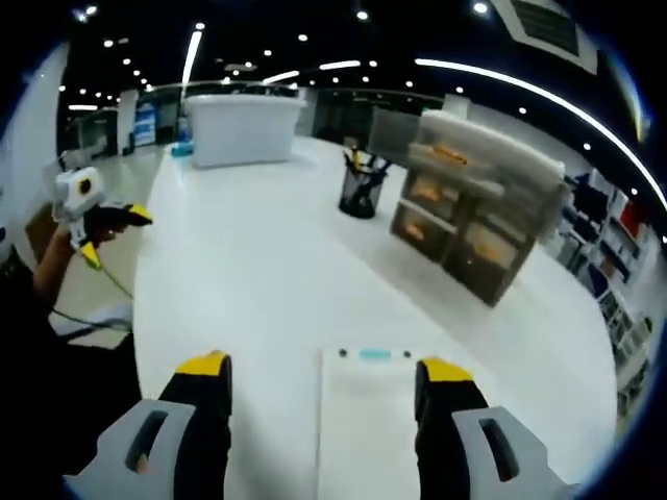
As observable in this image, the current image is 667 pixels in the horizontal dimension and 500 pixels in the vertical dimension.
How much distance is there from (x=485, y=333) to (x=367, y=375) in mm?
184

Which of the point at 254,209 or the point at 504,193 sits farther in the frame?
the point at 254,209

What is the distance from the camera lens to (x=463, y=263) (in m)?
0.28

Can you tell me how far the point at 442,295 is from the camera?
0.891ft

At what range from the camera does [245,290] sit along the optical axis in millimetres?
228

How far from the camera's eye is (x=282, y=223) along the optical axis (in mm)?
362

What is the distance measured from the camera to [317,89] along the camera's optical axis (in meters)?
5.22

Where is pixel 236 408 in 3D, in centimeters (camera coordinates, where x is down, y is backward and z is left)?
(11.3, -12.6, 6.8)

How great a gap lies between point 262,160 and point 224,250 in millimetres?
532

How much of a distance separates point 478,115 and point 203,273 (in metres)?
5.66

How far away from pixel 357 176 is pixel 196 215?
12.07 inches

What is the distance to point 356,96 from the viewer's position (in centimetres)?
468.2

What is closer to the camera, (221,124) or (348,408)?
(348,408)

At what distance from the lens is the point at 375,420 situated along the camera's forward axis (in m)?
0.12

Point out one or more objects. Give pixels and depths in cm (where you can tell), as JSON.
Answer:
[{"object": "big white bin", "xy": [242, 127], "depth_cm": 56.3}, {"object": "black mesh pen cup", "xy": [360, 193]}, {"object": "white desk", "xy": [250, 271], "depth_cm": 25.3}]

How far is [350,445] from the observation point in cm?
10.6

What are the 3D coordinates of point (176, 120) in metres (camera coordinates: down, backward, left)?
(-4.095, -4.479, 4.488)

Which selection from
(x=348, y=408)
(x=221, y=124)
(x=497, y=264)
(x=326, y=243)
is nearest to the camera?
(x=348, y=408)
